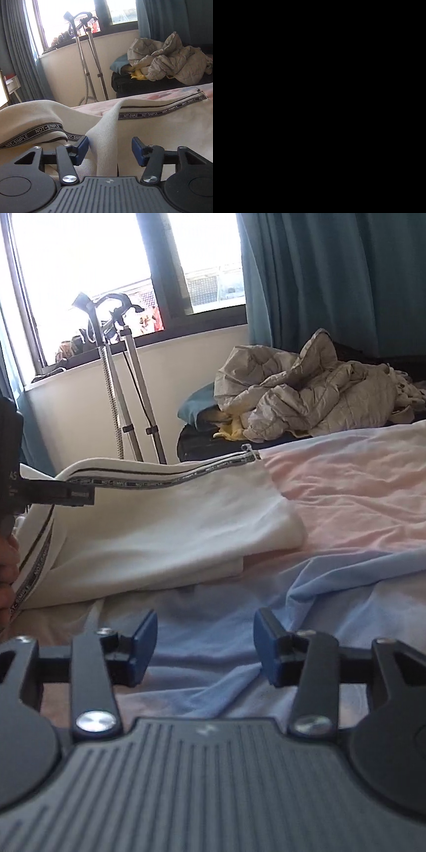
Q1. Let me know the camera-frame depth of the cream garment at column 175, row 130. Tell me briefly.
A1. Roughly 25.1 centimeters.

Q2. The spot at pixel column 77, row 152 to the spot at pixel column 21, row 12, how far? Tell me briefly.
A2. Around 173.7 centimeters.

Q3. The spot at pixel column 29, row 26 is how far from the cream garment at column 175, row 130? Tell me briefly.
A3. Looks like 168.7 centimeters.

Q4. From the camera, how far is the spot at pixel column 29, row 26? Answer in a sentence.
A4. It's 118.4 centimeters away.

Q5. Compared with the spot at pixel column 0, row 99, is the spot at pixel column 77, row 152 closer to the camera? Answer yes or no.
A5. yes

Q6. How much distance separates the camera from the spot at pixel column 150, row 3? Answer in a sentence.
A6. Its depth is about 101.4 centimeters.

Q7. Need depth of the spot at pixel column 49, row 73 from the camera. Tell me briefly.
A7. 148.1 centimeters.

